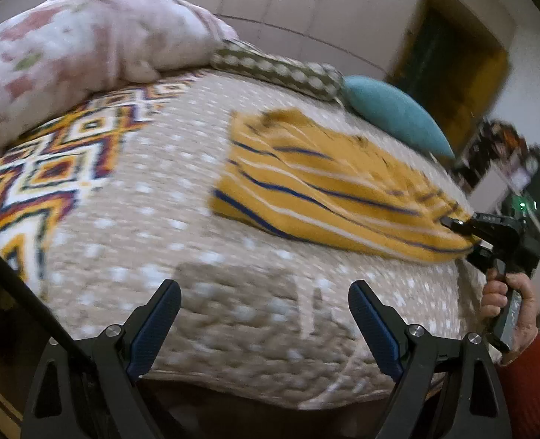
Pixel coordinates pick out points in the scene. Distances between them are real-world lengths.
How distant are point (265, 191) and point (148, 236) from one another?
109mm

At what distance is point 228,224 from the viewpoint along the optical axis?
0.20 meters

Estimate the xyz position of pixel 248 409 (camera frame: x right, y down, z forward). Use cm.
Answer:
(-1.5, 13.6, 12.2)

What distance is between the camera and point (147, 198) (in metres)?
0.19

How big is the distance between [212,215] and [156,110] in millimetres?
258

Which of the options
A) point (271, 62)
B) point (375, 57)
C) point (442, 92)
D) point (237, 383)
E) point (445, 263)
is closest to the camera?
point (237, 383)

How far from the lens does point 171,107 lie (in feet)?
1.10

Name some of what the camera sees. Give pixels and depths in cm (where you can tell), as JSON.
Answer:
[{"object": "teal pillow", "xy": [394, 118], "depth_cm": 56.5}, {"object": "patterned blanket", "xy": [43, 178]}, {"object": "beige dotted bedspread", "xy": [163, 208], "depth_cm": 18.7}, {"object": "pink floral duvet", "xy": [66, 59]}, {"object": "spotted bolster", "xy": [278, 70], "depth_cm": 56.4}]

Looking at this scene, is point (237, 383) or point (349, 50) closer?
point (237, 383)

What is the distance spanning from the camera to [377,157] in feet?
1.14

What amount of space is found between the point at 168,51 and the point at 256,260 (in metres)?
0.54

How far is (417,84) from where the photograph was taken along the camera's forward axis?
2.32 metres

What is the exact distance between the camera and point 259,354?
139mm

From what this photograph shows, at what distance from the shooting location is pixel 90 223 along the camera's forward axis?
14.5cm

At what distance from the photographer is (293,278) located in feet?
0.59

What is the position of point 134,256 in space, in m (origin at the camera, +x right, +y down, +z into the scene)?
(-0.099, 0.027, 0.146)

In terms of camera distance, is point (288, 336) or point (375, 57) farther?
point (375, 57)

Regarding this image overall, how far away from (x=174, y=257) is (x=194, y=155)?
15.2 centimetres
